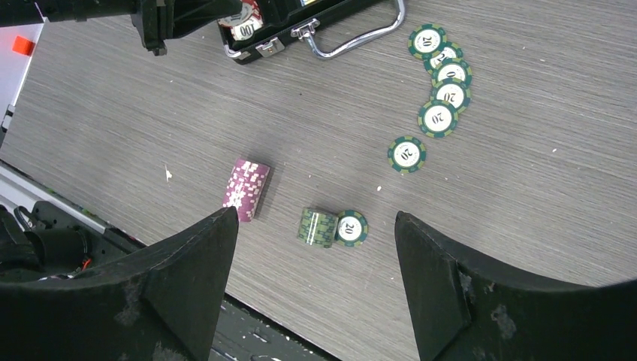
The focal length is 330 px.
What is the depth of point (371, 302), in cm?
35.2
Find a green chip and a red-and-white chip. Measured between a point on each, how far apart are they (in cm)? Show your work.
Green chip: pixel (408, 150), depth ≈ 34.8 cm
Red-and-white chip: pixel (246, 182), depth ≈ 35.9 cm
Gap in the image plane ≈ 17.9 cm
Depth gap = 35.9 - 34.8 = 1.1 cm
Total distance = √(gap in the image plane² + depth gap²) = √(17.9² + 1.1²) = 17.9 cm
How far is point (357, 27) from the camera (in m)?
0.374
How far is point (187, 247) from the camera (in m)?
0.098
